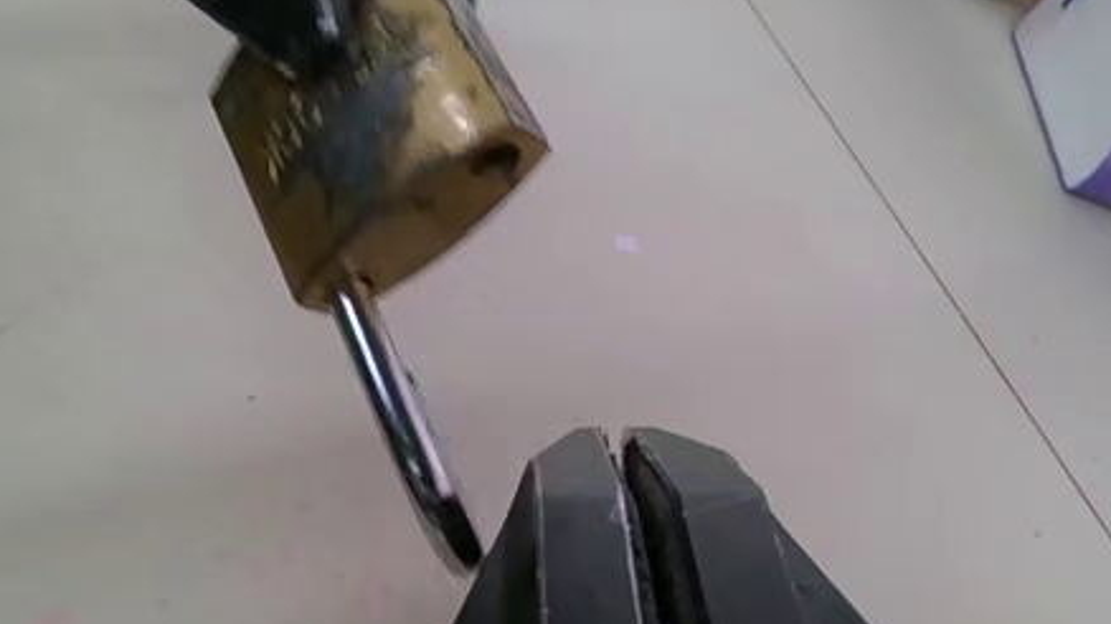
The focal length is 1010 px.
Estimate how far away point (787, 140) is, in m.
0.318
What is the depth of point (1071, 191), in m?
0.336
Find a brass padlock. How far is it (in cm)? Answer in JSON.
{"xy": [374, 158], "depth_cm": 8.7}
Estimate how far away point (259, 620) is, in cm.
17.7
